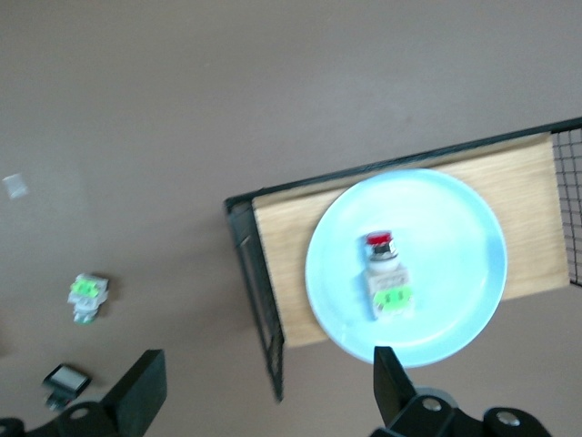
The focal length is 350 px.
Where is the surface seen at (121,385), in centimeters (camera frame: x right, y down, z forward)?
(-5.8, 5.5, 11.9)

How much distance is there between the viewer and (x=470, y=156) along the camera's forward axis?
12.99 inches

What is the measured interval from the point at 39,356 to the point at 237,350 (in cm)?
29.1

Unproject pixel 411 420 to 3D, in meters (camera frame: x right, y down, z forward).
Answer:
(0.033, 0.055, 0.097)

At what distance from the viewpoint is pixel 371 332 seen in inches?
13.47

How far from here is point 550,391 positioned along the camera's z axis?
1.743ft

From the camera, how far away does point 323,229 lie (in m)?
0.321

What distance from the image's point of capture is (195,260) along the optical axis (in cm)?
49.8

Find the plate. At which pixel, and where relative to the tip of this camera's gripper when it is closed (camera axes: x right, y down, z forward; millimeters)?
(455, 247), offset (165, -39, 172)

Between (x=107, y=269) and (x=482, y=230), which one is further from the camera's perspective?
(x=107, y=269)

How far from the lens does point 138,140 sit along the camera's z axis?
0.477 metres

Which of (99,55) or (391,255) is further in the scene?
(99,55)

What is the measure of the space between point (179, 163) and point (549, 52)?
20.57 inches

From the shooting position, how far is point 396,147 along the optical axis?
48.3cm

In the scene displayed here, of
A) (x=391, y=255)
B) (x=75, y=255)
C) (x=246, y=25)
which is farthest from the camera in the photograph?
(x=75, y=255)

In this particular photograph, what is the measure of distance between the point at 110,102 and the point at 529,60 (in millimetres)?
568

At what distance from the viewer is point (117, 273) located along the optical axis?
49.9 cm

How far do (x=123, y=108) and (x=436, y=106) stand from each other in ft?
1.390

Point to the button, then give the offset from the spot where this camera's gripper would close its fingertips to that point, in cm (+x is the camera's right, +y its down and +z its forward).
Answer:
[385,272], offset (9.0, -1.8, 14.5)
